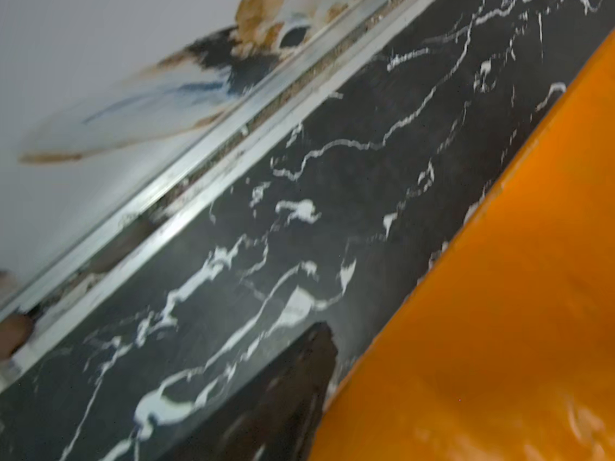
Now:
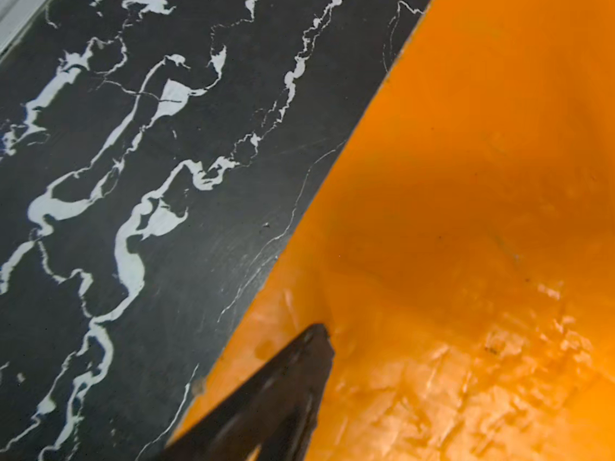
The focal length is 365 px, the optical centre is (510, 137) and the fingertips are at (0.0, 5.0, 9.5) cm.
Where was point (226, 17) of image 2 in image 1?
[363, 231]
